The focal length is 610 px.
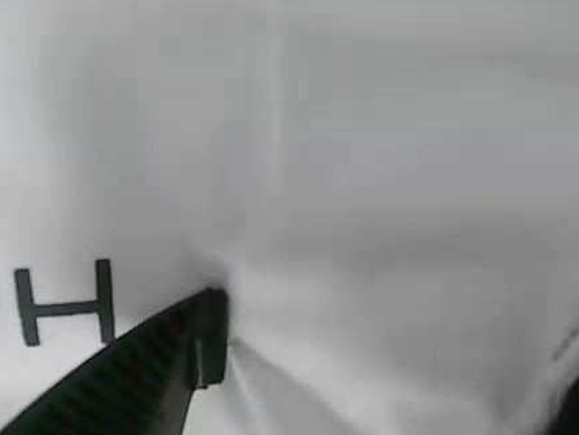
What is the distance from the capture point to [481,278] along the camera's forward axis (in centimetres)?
14.6

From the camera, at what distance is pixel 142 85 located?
0.436 ft

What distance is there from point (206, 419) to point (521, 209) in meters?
0.092

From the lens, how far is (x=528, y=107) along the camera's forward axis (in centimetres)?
13.3

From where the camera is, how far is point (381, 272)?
0.145 m

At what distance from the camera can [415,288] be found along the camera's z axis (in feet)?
0.480

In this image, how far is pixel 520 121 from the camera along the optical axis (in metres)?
0.134

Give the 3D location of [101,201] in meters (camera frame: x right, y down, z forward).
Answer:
(-0.044, -0.004, 0.140)

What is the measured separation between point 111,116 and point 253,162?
0.034 m

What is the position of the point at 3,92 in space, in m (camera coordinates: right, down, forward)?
(-0.064, -0.028, 0.133)

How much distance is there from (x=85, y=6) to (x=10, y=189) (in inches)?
1.79

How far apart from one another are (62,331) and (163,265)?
1.24 inches

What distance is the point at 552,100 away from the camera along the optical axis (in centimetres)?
13.3

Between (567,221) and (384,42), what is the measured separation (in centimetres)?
5.7

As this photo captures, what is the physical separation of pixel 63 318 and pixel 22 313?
10 millimetres

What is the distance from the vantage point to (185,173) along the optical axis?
0.457 ft

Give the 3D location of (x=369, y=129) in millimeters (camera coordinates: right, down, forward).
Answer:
(17, -19, 135)

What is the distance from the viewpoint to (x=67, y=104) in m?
0.133
